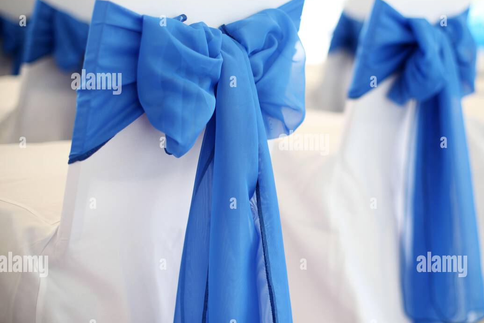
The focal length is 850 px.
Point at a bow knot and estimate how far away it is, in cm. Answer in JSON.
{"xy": [431, 164], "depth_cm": 173.4}
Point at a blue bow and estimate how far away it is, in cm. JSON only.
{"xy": [230, 156], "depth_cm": 124.3}
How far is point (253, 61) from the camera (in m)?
1.29
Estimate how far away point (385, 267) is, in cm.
175.6
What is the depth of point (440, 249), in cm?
171.8
